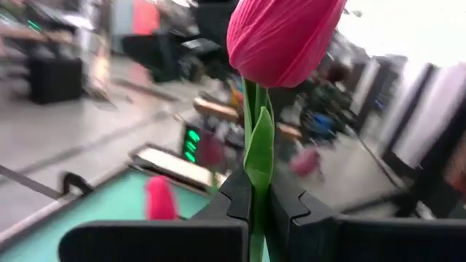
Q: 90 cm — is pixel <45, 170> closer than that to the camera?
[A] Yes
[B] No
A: [B]
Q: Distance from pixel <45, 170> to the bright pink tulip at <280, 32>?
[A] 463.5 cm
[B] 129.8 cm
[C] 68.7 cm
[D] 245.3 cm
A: [D]
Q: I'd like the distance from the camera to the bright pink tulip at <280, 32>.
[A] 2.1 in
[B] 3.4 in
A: [B]
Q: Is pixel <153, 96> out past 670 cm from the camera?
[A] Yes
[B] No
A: [B]
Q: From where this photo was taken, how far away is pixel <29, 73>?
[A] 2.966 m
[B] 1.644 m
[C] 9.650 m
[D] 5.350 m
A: [A]
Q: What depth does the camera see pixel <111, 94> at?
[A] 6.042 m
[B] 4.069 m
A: [B]
